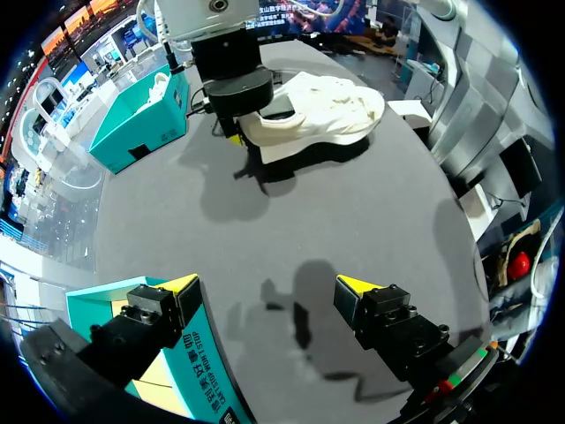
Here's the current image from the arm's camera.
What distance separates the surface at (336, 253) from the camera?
About 0.297 m
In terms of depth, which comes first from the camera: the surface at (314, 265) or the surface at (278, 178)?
The surface at (314, 265)
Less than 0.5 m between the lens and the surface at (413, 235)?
Yes
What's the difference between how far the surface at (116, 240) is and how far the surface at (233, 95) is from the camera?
About 0.214 m
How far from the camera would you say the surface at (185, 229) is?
About 0.344 m
